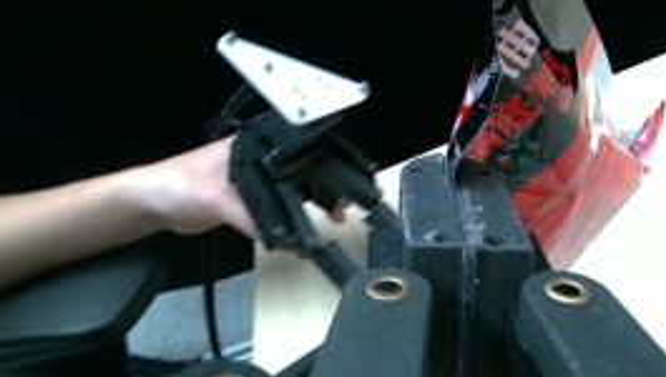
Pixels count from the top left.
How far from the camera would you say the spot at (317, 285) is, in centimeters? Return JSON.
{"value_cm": 42.2}
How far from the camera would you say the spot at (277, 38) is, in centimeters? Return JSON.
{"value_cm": 103.6}
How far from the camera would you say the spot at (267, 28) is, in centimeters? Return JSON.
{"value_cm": 102.7}
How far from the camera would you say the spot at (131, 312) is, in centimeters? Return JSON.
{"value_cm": 39.5}
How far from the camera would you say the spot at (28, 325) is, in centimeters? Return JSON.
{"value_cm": 40.4}
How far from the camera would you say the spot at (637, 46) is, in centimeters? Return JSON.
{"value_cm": 107.7}
